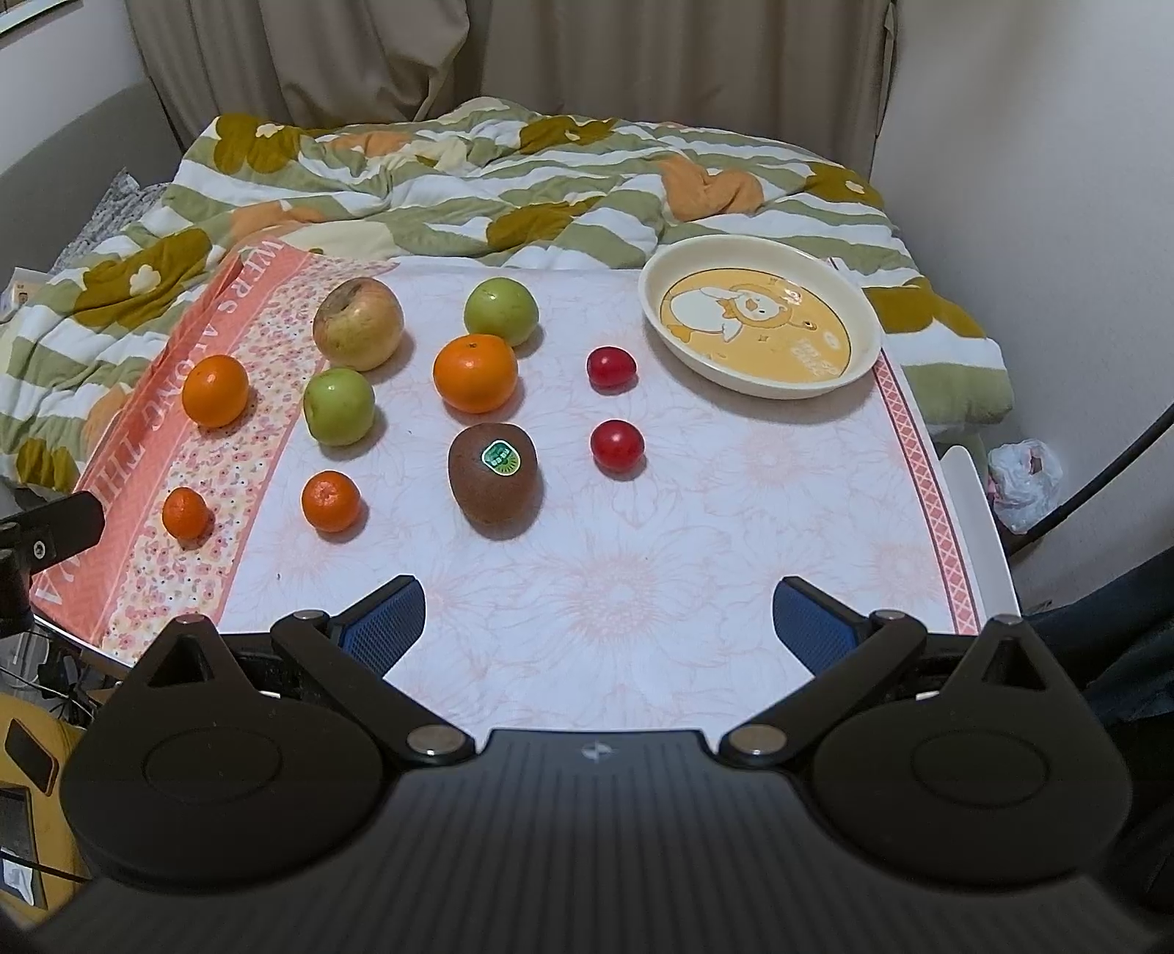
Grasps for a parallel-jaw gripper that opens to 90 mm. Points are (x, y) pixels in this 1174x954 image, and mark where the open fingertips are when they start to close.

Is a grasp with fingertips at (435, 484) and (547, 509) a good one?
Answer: Yes

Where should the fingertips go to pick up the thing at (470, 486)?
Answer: [[437, 500], [556, 473]]

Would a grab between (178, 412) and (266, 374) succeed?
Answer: Yes

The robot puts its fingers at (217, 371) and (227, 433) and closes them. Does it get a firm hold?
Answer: Yes

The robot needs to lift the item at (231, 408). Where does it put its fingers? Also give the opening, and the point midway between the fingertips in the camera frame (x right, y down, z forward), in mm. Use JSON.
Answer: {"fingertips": [[179, 416], [263, 384]], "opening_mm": 84, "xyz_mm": [-295, -41, 360]}

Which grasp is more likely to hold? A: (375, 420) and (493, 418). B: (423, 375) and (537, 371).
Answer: B

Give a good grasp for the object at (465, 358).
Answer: [[423, 385], [533, 385]]

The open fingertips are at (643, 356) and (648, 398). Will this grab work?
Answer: No

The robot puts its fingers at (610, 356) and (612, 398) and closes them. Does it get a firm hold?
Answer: Yes

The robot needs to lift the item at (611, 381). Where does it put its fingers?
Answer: [[569, 365], [650, 388]]

